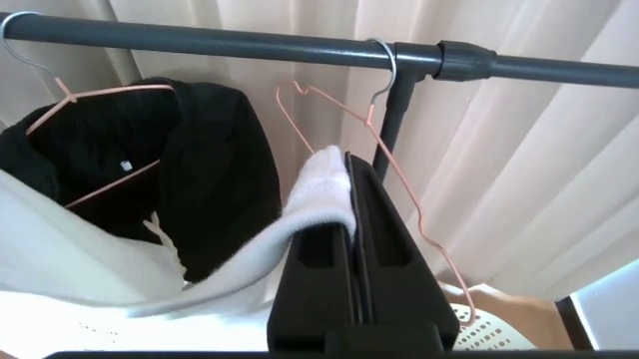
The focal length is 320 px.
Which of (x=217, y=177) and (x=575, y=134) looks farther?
(x=575, y=134)

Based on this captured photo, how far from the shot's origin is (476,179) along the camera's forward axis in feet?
2.617

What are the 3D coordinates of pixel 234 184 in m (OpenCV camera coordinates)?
(-0.154, 0.013, 0.601)

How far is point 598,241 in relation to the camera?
992 mm

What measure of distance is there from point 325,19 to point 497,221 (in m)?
0.762

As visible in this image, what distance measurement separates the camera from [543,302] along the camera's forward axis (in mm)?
1377

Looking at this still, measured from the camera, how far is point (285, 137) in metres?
0.729

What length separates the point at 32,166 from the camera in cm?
36.7

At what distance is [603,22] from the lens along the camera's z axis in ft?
1.657

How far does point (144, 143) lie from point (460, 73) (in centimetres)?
42.0

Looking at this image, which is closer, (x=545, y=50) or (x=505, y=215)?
(x=545, y=50)

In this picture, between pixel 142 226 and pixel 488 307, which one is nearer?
pixel 142 226

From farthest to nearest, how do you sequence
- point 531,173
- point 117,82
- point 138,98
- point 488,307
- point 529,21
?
1. point 488,307
2. point 531,173
3. point 117,82
4. point 529,21
5. point 138,98

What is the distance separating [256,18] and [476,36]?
1.205ft

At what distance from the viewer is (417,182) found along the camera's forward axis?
32.35 inches

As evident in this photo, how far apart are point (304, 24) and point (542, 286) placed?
134.6 centimetres

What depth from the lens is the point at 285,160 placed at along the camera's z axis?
78.8 cm

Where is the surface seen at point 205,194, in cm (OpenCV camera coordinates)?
(-19.3, 2.9, 55.8)

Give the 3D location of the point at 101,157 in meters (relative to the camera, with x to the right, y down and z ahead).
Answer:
(-0.298, -0.029, 0.443)

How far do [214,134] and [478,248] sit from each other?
3.079 ft

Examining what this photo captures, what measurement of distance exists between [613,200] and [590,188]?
100 mm

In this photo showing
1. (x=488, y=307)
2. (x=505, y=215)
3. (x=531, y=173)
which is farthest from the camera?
(x=488, y=307)

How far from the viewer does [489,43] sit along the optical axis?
541 mm
